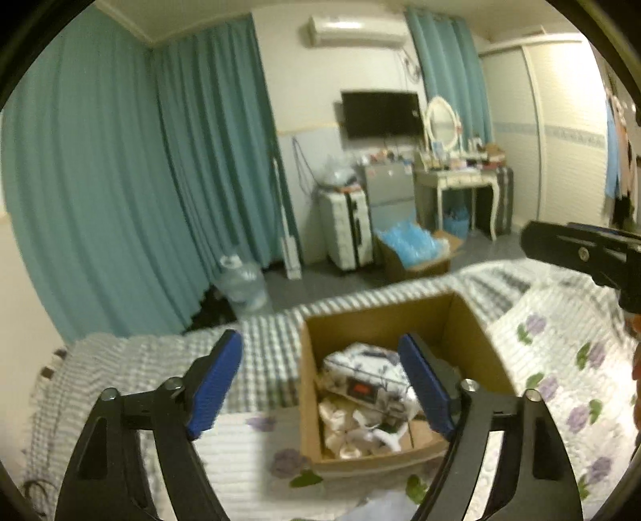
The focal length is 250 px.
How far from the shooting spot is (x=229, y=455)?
24.2 centimetres

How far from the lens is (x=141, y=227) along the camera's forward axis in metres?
1.165

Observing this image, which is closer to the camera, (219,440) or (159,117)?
(219,440)

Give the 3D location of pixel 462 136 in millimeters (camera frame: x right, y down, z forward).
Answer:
(1402, -1297, 1852)

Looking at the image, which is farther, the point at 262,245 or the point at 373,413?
the point at 262,245

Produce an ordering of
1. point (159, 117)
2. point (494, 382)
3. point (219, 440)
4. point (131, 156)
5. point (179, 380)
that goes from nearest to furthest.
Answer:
point (179, 380), point (494, 382), point (219, 440), point (131, 156), point (159, 117)

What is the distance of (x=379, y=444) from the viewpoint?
207 mm

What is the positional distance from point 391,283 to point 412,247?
342 mm

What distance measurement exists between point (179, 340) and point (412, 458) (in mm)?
481

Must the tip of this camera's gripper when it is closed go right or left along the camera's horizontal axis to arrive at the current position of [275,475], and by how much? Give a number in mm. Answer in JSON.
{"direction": "left", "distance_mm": 53}

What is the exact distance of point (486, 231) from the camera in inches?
80.50

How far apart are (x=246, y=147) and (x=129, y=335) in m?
1.613

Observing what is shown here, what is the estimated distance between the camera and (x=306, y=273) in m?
2.051

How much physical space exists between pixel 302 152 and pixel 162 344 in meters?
1.774

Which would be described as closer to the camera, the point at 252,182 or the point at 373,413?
the point at 373,413

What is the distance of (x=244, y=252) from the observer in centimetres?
209.6

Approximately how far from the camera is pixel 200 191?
1.812m

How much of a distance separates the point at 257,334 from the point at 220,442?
8.67 inches

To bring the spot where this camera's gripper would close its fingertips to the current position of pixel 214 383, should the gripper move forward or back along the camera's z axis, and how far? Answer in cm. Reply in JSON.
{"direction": "back", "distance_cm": 4.9}

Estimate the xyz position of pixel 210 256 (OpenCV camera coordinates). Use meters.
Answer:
(-0.954, -0.119, 2.028)

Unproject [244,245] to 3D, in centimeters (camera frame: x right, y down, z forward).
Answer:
(-64.7, -21.2, 207.9)

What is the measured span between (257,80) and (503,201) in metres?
2.446

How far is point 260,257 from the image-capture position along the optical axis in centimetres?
214.6

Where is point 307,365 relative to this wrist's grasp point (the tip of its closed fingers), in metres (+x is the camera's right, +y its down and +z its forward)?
(-0.013, 0.076, 0.143)

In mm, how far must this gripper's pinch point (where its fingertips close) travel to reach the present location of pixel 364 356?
162

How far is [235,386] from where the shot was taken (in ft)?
1.131

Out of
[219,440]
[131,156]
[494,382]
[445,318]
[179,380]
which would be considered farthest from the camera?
[131,156]
